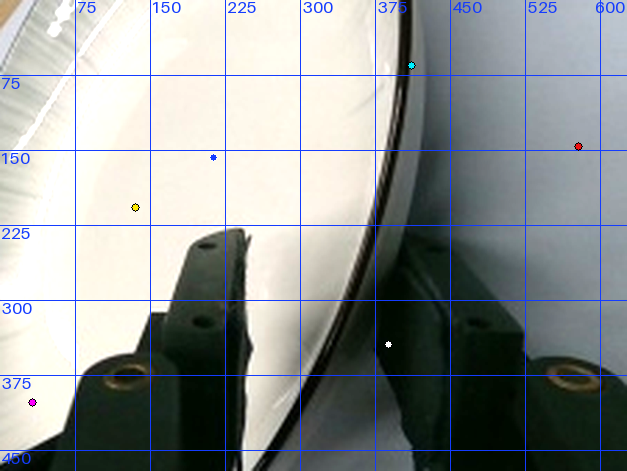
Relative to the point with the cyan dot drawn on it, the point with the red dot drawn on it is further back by 2.7 centimetres.
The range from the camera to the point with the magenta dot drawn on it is 16.7 centimetres.
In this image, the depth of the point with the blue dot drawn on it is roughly 15.3 centimetres.
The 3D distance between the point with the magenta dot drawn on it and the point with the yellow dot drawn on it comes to 6.4 centimetres.
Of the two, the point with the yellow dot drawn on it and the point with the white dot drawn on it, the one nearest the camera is the point with the white dot drawn on it.
